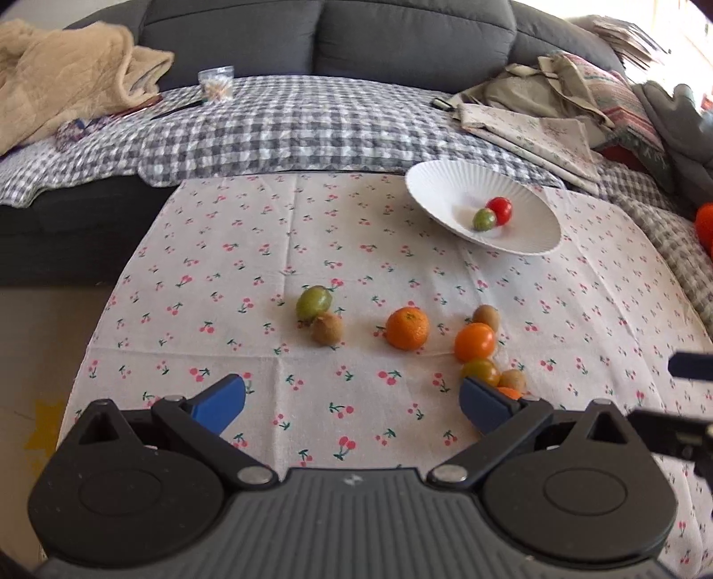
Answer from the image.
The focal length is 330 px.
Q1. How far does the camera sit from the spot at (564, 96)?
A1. It's 58.9 centimetres away.

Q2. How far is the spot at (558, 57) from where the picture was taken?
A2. Its depth is about 60.6 centimetres.

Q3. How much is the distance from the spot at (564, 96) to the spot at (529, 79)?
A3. Approximately 12.5 centimetres.

